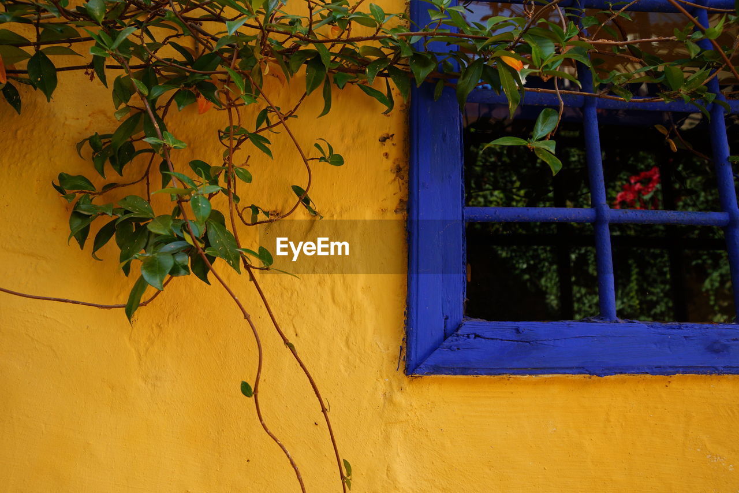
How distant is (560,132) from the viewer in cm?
276

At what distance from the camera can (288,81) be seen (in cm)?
110

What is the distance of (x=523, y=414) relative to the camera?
3.66ft

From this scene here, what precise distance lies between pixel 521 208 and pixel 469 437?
0.49m

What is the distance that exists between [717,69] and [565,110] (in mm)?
842

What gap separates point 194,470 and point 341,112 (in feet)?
2.65

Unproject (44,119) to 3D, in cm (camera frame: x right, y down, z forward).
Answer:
(-69, -27, 115)

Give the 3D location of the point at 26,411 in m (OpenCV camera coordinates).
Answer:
(-0.69, 0.33, 1.09)

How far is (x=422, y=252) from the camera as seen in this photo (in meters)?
1.12

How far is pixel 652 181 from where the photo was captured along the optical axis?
9.82 feet

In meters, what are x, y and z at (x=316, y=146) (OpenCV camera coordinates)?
(-0.11, -0.21, 1.12)

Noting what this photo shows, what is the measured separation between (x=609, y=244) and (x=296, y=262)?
2.23ft

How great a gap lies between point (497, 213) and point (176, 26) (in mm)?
793

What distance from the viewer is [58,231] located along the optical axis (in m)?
1.12

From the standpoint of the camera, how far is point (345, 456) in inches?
43.3

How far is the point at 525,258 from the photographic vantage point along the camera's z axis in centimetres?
309

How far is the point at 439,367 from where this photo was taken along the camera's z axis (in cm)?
108

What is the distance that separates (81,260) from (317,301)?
495mm
